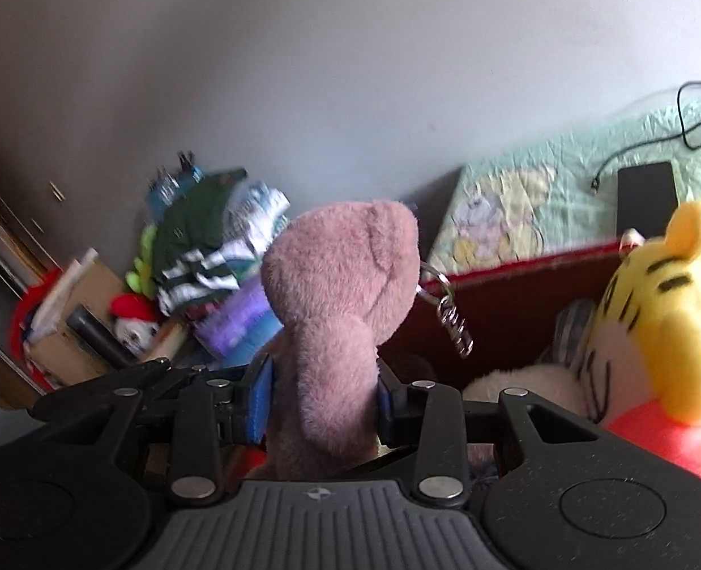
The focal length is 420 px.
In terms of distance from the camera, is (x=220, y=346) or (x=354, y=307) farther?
(x=220, y=346)

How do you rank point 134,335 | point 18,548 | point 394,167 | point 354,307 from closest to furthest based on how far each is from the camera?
point 18,548
point 354,307
point 394,167
point 134,335

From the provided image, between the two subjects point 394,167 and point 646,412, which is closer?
point 646,412

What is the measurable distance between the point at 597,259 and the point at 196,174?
0.87 meters

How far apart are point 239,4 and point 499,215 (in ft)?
1.78

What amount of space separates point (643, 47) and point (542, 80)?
0.556ft

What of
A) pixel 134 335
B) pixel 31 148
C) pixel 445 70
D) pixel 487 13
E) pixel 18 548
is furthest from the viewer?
pixel 31 148

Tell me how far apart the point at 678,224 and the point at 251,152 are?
81.9 cm

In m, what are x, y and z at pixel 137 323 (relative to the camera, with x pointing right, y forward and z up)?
(-0.510, 0.928, -0.098)

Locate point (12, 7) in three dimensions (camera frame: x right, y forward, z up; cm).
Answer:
(-95.4, 70.9, 78.4)

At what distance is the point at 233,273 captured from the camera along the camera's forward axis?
710mm

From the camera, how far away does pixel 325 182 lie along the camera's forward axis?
0.83 meters

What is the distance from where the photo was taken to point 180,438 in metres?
0.07

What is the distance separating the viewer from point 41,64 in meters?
0.86

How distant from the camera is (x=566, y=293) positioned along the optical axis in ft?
0.77

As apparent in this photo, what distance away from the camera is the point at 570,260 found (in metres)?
0.22

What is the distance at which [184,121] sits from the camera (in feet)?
2.77

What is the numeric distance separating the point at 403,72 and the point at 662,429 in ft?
2.00

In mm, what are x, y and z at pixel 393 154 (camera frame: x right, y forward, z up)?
(77, 718, 228)

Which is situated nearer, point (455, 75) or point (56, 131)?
point (455, 75)

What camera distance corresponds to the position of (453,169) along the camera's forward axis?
69.2cm

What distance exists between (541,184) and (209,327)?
0.52 metres

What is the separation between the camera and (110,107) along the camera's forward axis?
0.89 metres
